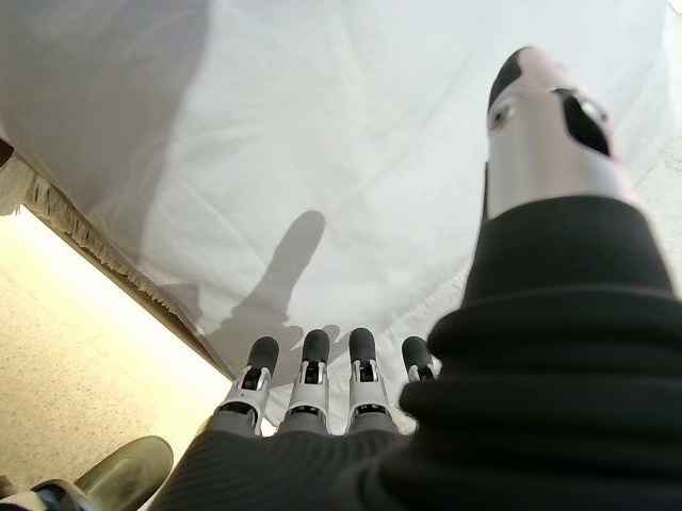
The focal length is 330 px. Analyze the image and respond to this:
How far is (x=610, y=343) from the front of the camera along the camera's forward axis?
1.86 inches

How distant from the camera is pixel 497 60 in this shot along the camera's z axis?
0.183m

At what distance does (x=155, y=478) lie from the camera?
0.379 m

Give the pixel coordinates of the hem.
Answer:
(95,246)

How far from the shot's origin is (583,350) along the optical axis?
0.048 m

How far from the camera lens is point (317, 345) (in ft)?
0.491
